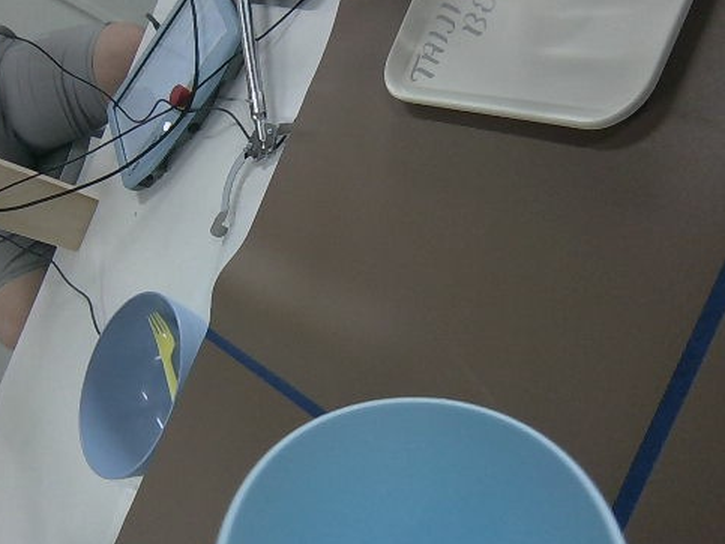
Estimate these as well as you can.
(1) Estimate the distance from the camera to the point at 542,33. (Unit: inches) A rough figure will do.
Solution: 18 inches
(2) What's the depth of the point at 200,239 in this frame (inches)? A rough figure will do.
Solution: 35 inches
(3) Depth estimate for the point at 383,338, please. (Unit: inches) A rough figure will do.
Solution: 19 inches
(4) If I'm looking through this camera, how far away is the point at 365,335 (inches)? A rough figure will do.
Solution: 19 inches
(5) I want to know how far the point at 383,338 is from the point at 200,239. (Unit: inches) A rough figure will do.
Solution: 18 inches
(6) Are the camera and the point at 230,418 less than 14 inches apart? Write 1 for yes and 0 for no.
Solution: 0
